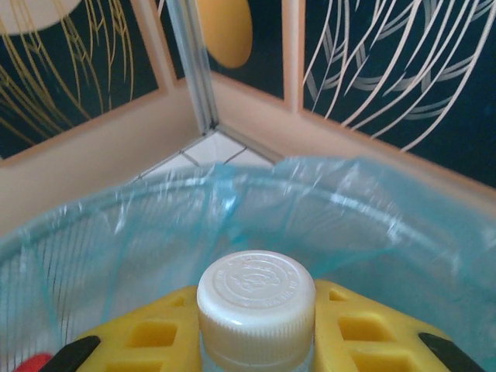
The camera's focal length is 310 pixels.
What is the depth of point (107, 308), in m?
0.180
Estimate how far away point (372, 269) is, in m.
0.136
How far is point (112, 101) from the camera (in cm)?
58.9
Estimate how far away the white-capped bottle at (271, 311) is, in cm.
7.8
